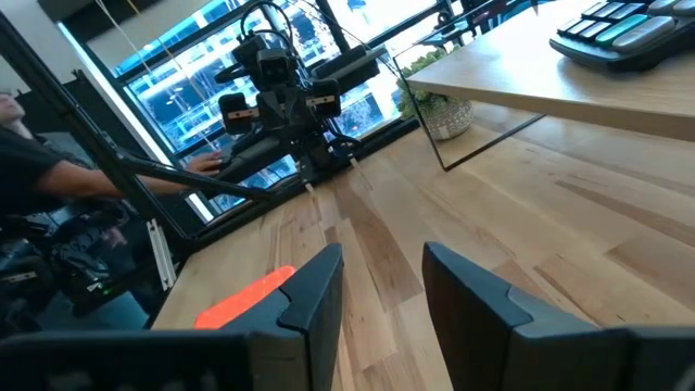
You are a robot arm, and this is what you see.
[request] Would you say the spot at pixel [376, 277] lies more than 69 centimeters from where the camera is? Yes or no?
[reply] No
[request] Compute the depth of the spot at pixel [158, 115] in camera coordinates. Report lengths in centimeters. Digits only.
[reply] 329.7
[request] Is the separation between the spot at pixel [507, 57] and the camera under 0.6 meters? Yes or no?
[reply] Yes
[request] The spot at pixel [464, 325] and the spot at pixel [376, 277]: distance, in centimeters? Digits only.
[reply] 32.3
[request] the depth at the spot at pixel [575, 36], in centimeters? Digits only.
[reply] 23.4
